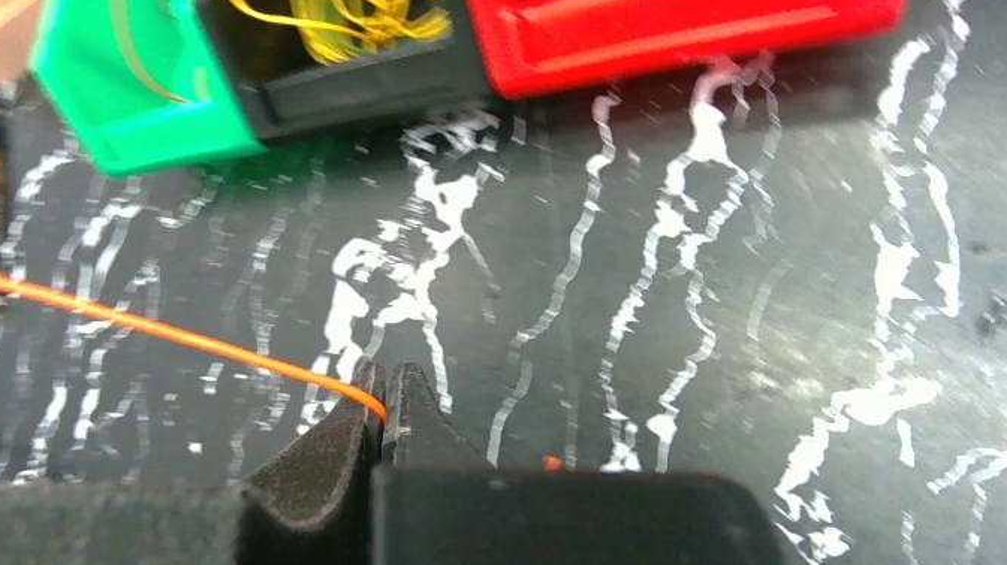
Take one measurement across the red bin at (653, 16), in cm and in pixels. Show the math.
Physical size ≈ 12.3 cm
Opposite edges: (472, 16), (900, 16)
Size in pixels = 900 - 472 = 428 px
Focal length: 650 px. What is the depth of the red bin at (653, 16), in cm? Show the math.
Distance from the camera = focal length × physical size / size in pixels = 650 × 12.3 / 428 = 18.7 cm
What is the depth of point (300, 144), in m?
0.33
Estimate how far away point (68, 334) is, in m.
0.40
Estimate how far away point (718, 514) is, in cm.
3.2
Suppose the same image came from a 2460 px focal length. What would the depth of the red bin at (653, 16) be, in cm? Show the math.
Distance from the camera = focal length × physical size / size in pixels = 2460 × 12.3 / 428 = 70.7 cm
